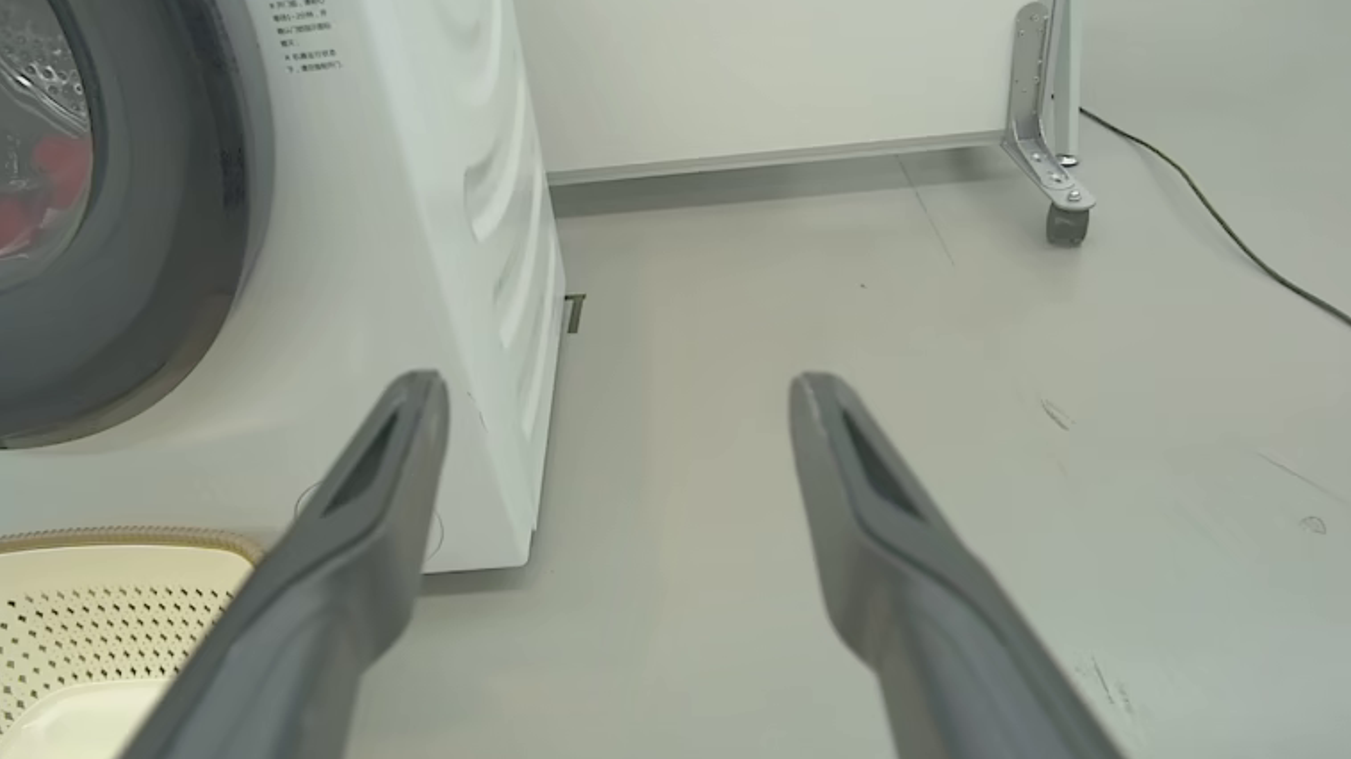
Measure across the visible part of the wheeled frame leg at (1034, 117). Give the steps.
Actual span ≈ 25.0 cm
Opposite edges: (1014, 32), (1066, 245)
Apparent span = √((1066 − 1014)² + (245 − 32)²) = 219 px
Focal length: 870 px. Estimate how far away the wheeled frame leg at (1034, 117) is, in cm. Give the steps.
Depth = focal length × actual span ÷ apparent span = 870 × 25.0 ÷ 219 = 99.3 cm
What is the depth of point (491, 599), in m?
0.674
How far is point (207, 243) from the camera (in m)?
0.459
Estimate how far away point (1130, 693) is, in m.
0.527
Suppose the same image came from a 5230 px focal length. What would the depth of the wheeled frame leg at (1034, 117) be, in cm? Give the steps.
Depth = focal length × actual span ÷ apparent span = 5230 × 25.0 ÷ 219 = 597.0 cm
